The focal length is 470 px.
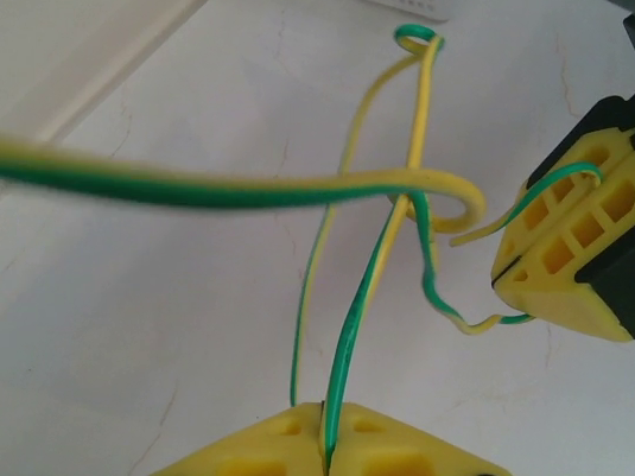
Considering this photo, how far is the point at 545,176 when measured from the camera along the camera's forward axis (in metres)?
0.158

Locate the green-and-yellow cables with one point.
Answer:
[374, 268]

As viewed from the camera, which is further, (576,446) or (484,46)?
(484,46)

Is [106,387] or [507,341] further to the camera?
[106,387]

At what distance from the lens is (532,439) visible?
0.276 meters

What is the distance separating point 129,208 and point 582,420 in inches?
15.09

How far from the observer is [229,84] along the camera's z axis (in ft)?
1.554

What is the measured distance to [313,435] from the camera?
0.076 meters

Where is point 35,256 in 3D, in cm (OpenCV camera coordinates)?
(-25.0, 1.7, 41.1)

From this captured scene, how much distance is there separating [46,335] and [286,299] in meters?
0.197

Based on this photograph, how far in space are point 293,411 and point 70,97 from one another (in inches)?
20.46

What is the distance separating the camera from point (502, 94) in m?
0.408

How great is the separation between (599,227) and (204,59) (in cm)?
45.6

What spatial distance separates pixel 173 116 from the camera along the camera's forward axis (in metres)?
0.465

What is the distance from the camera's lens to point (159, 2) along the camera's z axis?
1.769ft

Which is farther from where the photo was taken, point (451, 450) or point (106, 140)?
point (106, 140)

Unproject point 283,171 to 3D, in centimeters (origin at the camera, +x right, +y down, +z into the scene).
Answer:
(-3.0, -5.7, 40.8)

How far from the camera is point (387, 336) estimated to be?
32.3cm
